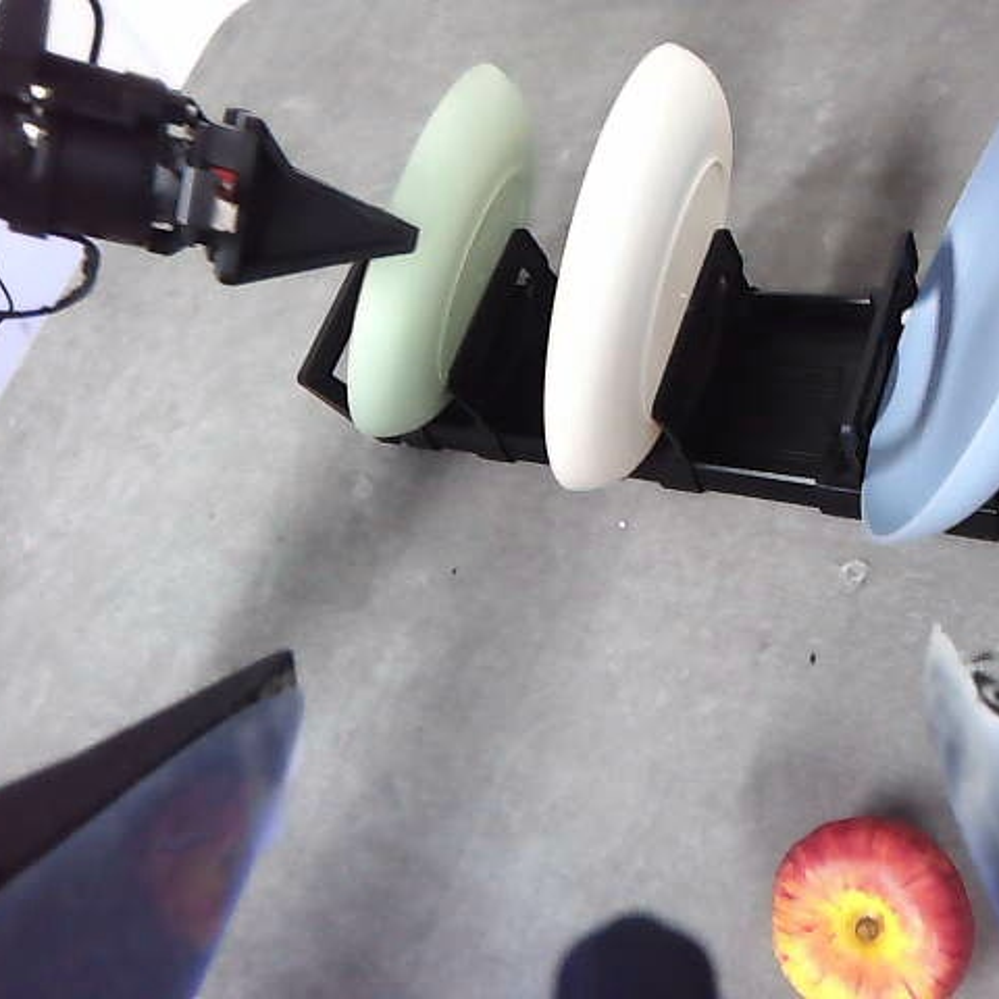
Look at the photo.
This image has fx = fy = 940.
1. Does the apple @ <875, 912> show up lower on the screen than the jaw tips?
yes
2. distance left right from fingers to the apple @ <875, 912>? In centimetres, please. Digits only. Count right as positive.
8.7
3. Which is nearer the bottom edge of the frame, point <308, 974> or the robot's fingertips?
point <308, 974>
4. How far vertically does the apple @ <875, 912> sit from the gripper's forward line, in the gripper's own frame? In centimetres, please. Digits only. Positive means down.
17.8
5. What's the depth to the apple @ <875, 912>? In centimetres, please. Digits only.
32.3
